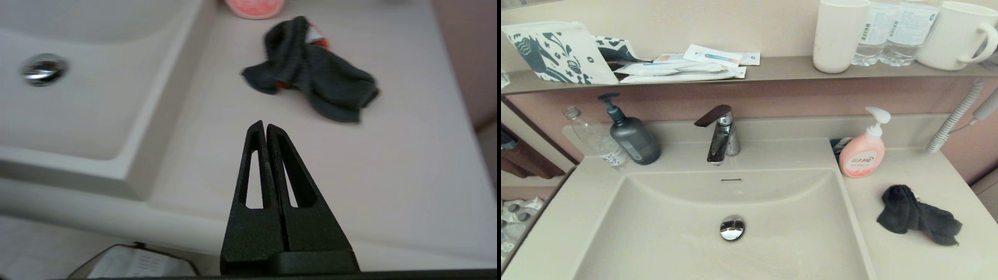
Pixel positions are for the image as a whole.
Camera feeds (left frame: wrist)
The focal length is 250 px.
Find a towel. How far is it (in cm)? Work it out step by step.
Position in the image: (310, 74)
Edge pixels: (263, 42), (362, 108)
Size in the image = √((362 − 263)² + (108 − 42)²) = 119 px
Actual size ≈ 16.7 cm
Depth = focal length × actual size ÷ size in the image = 250 × 16.7 ÷ 119 = 35.1 cm
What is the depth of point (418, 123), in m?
0.317
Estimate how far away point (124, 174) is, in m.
0.235
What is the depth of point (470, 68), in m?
0.534
